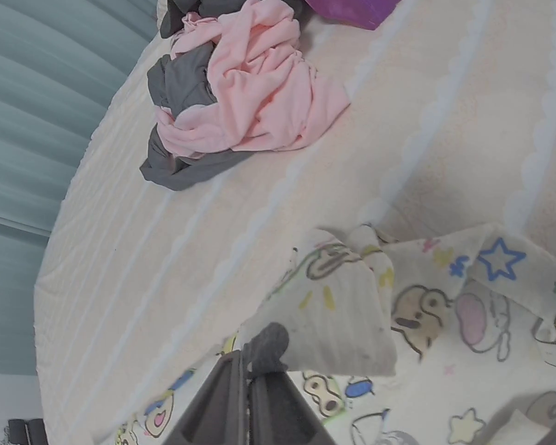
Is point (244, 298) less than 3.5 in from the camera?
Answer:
nope
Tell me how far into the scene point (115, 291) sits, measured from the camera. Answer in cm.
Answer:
31.3
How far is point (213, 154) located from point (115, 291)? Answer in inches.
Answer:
10.7
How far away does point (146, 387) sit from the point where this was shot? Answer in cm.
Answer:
21.9
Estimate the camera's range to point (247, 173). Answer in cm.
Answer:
23.0
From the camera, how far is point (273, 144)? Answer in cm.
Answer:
19.3
